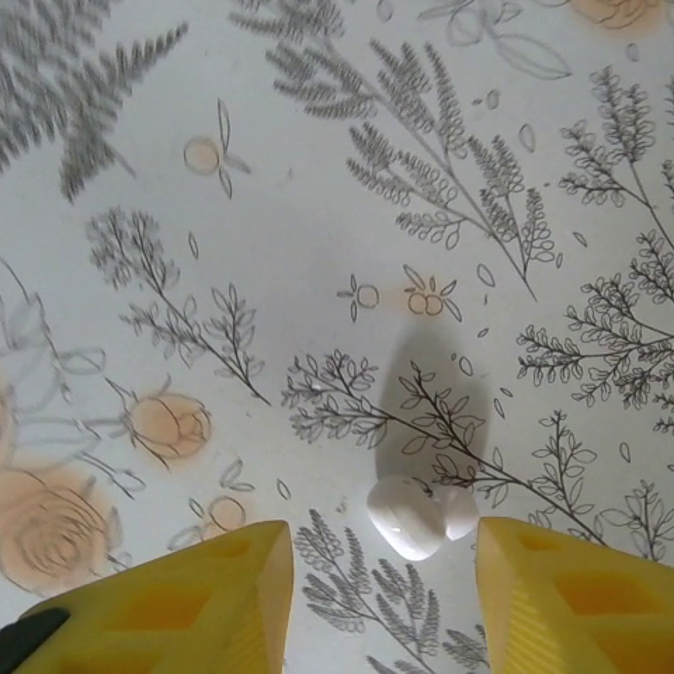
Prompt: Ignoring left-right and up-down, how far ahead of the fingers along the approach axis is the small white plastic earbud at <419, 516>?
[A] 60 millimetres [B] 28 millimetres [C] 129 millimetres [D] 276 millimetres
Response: [B] 28 millimetres

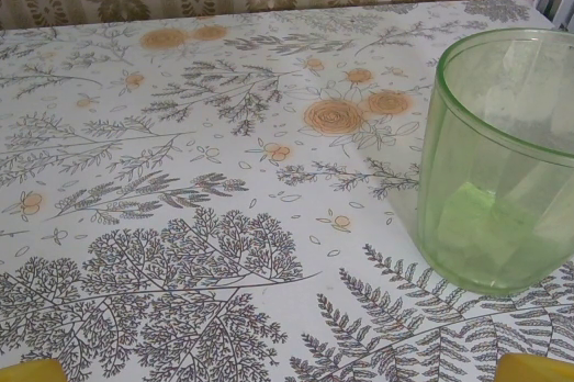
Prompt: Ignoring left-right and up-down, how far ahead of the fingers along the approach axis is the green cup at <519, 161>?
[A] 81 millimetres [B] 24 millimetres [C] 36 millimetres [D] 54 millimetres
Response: [D] 54 millimetres

